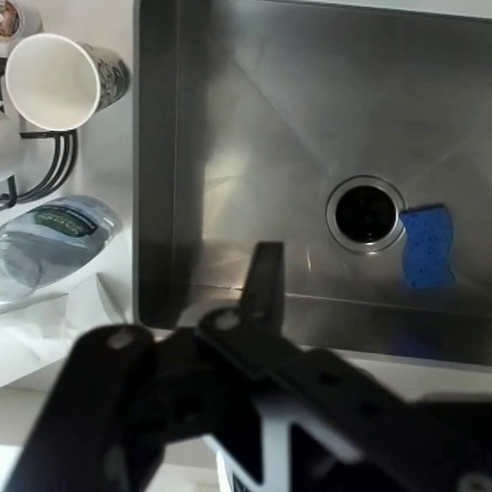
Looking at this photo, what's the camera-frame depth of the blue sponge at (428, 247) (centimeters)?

Approx. 84.6 cm

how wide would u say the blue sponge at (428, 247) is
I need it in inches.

Approx. 2.7 in

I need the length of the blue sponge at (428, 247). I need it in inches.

Approx. 4.9 in

